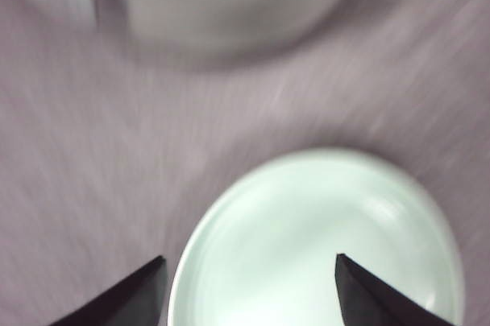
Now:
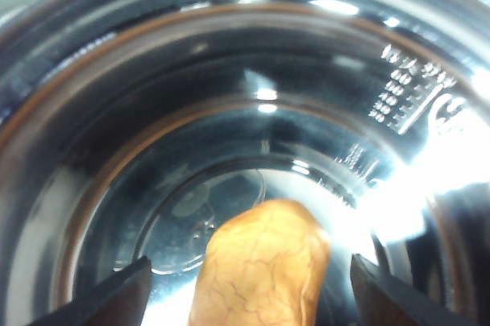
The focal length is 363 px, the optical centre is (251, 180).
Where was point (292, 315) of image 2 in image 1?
out of view
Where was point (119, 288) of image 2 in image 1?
on the gripper
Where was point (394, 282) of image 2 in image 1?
on the gripper
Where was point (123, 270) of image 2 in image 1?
on the gripper
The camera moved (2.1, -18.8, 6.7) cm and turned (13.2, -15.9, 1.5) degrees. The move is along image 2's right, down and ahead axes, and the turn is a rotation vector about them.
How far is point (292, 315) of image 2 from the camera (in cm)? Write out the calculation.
In image 1: out of view, so can't triangulate
Estimated depth ≈ 12.1 cm
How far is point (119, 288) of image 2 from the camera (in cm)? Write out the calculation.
In image 1: it moves with the camera, so can't triangulate
Estimated depth ≈ 9.9 cm
